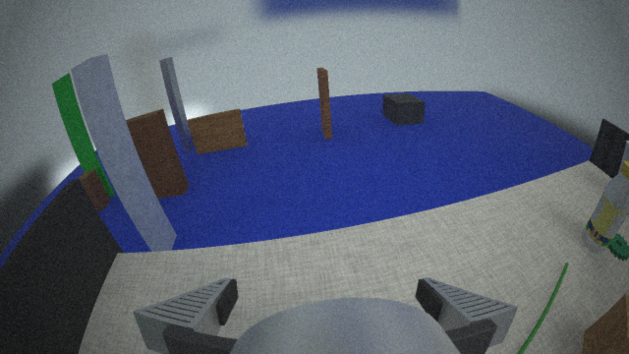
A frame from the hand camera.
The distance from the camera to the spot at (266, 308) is 8 inches.
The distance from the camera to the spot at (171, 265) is 10 inches.
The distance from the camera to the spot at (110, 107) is 38 inches.
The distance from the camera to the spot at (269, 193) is 77 inches.
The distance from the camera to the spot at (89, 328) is 6 inches.
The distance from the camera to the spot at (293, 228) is 62 inches.
